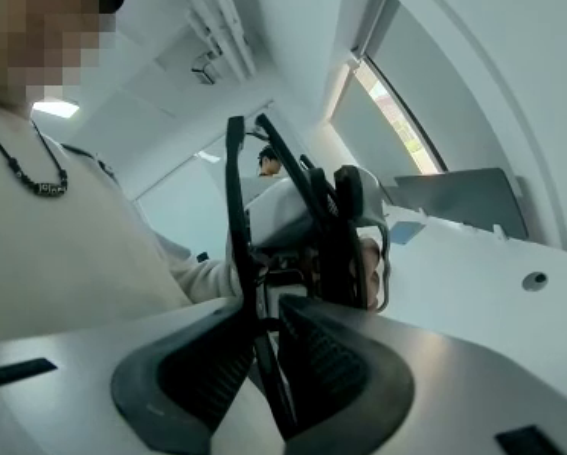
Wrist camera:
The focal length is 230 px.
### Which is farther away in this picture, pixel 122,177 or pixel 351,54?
Pixel 122,177, I'd say.

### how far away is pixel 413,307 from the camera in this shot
I'd say 67 centimeters.

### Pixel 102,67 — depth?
That's 182 centimeters.

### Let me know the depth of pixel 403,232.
118 centimeters or so.

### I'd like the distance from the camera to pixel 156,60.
About 233 centimeters.

